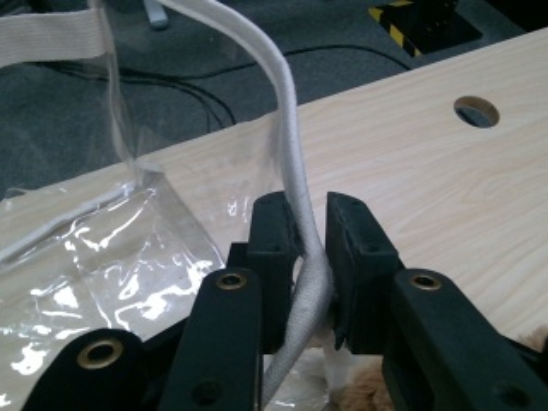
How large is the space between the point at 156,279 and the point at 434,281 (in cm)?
26.0

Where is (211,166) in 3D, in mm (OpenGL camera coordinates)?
(-60, 37, -357)

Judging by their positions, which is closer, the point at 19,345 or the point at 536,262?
the point at 19,345

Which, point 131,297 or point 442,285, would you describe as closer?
point 442,285

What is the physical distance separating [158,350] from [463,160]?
0.38 meters

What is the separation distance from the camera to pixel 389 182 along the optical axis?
354mm

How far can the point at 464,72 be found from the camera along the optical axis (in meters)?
0.44

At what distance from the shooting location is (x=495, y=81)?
0.44m

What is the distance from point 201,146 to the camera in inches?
14.57

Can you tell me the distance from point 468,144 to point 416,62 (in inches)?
47.35

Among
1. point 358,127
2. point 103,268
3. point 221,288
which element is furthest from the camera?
point 358,127

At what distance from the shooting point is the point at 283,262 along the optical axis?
79 millimetres

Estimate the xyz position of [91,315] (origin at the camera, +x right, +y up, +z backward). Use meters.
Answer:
(-0.137, -0.083, -0.279)

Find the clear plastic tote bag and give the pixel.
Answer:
(76, 274)

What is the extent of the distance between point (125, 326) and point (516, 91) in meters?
0.48

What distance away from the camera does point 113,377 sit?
0.179ft

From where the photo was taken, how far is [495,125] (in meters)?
0.40

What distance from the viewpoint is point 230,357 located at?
54mm
